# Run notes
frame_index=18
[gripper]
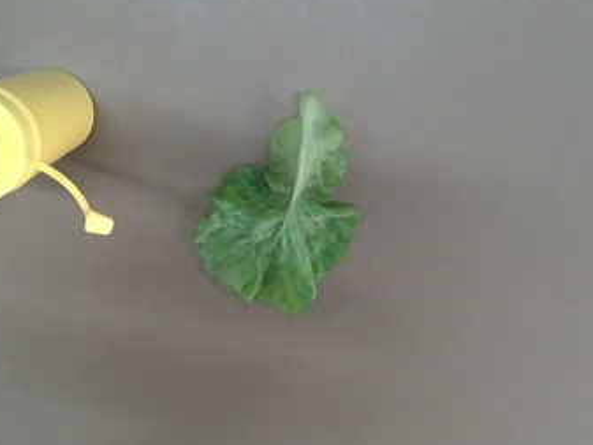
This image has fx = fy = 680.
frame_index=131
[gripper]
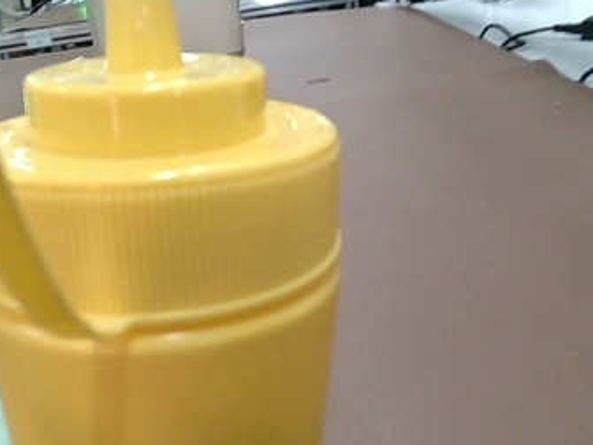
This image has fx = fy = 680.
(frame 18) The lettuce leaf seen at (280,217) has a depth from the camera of 52.2 centimetres.
